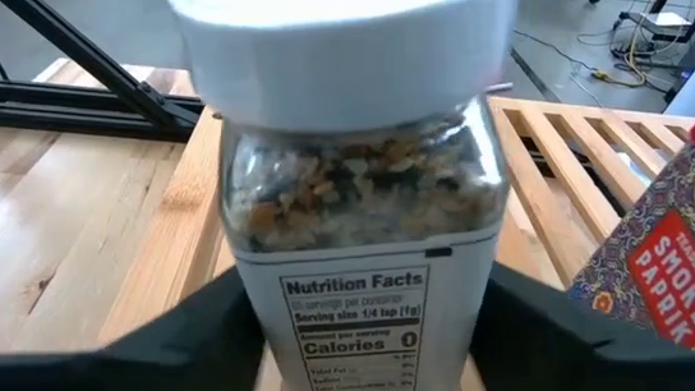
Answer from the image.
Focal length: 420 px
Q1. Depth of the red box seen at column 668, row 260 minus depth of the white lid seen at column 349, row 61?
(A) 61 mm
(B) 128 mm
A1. A

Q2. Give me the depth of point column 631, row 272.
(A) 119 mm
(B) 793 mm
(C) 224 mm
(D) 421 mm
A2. A

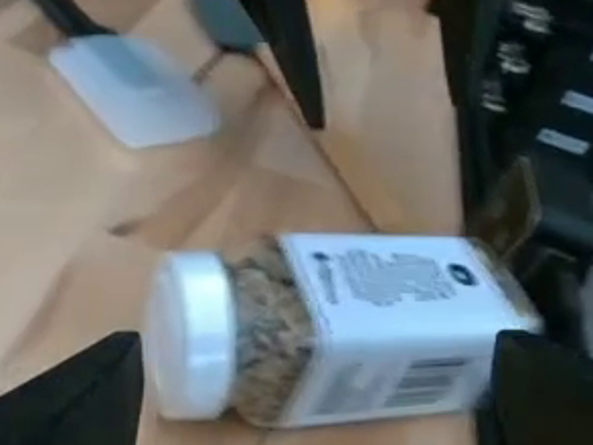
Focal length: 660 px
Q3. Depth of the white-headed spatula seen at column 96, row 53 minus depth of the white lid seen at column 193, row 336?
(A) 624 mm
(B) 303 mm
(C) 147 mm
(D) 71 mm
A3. C

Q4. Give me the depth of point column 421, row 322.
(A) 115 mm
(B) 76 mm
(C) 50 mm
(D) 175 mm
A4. D

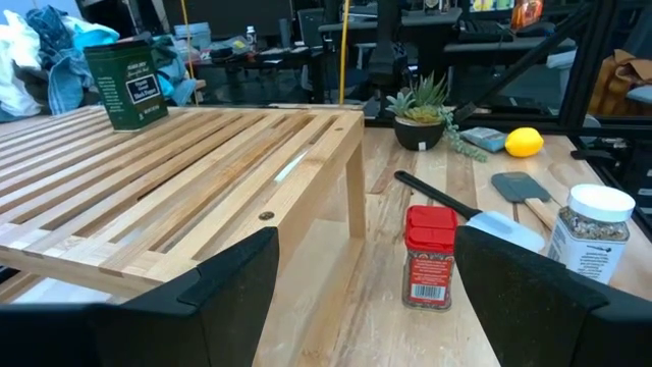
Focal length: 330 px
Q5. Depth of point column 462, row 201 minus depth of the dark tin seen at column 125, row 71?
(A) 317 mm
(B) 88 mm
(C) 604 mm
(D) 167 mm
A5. D

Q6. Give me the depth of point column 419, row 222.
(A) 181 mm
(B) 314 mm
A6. B

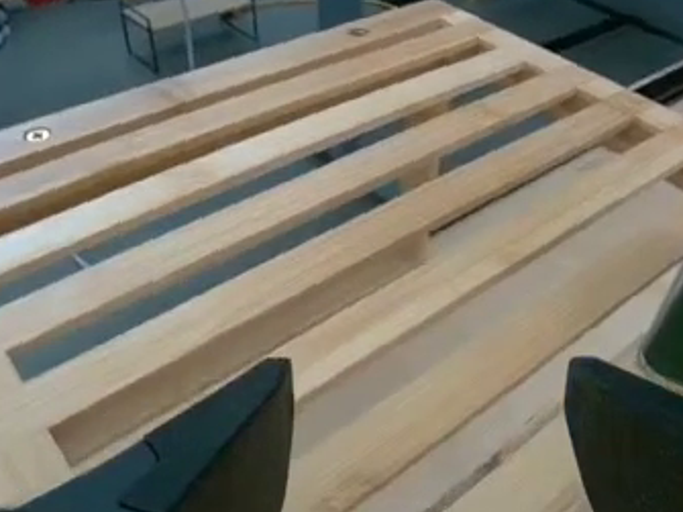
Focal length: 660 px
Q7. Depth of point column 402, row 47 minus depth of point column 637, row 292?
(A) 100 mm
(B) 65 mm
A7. A

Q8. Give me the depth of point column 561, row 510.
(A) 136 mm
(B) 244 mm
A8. A

